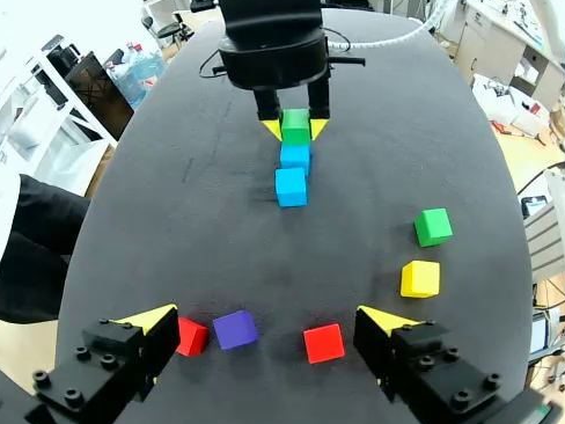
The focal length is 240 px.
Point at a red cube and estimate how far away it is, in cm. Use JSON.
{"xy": [322, 340], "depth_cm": 18.4}
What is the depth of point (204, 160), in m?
0.319
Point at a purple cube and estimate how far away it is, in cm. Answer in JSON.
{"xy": [235, 328], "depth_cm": 19.9}
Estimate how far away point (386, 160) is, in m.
0.273
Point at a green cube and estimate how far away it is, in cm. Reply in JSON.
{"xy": [294, 128], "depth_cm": 24.1}
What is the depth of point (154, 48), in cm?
153.9
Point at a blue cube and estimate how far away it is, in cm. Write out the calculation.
Location: (290, 180)
Edge pixels: (291, 168), (291, 206)
Size in pixels = 206 − 168 = 38 px
Actual size ≈ 4.1 cm
Distance from the camera = focal length × actual size / size in pixels = 240 × 4.1 / 38 = 25.9 cm
